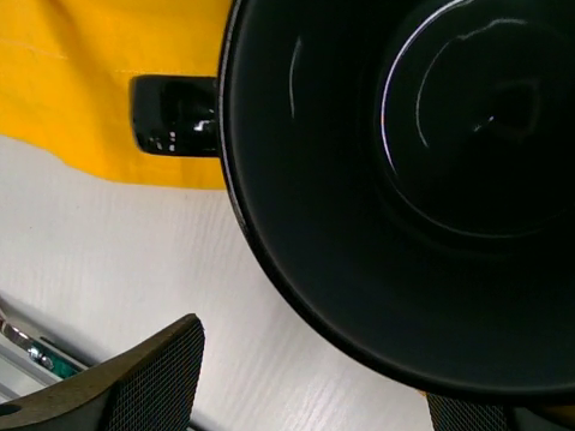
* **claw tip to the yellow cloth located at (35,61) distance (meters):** 0.149
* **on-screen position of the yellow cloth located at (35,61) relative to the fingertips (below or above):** above
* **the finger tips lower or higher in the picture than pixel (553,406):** higher
